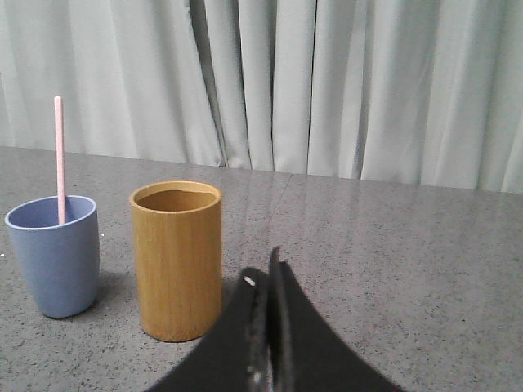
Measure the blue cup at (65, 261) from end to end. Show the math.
Real span ≈ 12.1 cm
Opposite edges: (45, 198), (81, 311)
Span in pixels = √((81 - 45)² + (311 - 198)²) = 119 px
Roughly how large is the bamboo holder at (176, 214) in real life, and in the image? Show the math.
Real span ≈ 15.1 cm
Opposite edges: (175, 180), (175, 340)
Span in pixels = 340 - 180 = 160 px
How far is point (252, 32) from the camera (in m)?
0.760
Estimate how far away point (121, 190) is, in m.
0.728
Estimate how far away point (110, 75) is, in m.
0.870
